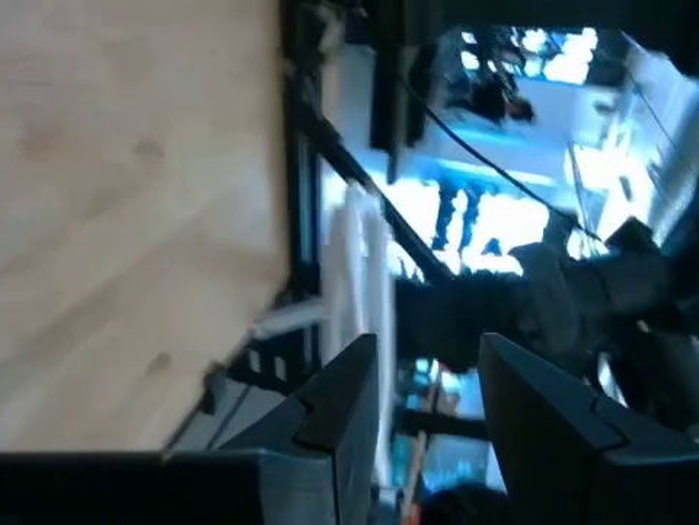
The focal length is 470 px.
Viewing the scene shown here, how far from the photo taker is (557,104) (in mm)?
3935

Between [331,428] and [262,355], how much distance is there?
0.699 m

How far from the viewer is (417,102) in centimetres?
85.3

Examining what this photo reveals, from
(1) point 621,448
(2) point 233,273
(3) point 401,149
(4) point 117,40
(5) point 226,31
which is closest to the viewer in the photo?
(1) point 621,448

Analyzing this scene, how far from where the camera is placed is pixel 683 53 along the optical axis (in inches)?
15.83

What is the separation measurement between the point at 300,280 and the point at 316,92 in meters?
0.251

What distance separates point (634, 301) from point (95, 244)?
1.113 ft

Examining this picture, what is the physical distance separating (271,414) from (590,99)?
454.3cm

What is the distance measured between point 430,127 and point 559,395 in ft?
2.879

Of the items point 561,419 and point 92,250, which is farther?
point 92,250

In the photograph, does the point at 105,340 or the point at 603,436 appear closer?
the point at 603,436

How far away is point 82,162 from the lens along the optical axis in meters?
0.286

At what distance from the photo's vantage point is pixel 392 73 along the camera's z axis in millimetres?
807

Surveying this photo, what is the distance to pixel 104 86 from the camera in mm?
290

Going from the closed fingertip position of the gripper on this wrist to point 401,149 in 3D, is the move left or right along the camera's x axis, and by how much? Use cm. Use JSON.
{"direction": "right", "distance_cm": 7.9}

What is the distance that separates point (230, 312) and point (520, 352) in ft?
1.434

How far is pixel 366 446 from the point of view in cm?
8.3

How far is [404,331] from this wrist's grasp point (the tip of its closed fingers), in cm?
18.8

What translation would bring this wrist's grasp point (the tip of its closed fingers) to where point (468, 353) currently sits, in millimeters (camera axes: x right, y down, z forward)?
(54, 35, 172)

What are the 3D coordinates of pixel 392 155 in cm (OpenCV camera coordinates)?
(8.1, -19.7, 87.1)

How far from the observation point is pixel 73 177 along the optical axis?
0.283 metres

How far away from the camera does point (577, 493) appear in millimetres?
60

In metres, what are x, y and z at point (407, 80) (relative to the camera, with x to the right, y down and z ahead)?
(0.101, -0.315, 0.816)

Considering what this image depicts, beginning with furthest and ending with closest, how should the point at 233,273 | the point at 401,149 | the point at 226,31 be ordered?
the point at 401,149
the point at 233,273
the point at 226,31

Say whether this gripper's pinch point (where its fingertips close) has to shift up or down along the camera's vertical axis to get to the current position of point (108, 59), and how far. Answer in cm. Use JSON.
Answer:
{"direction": "up", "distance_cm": 14.0}

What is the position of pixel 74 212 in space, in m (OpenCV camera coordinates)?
(-0.161, -0.030, 0.289)

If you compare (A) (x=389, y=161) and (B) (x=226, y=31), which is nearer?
(B) (x=226, y=31)
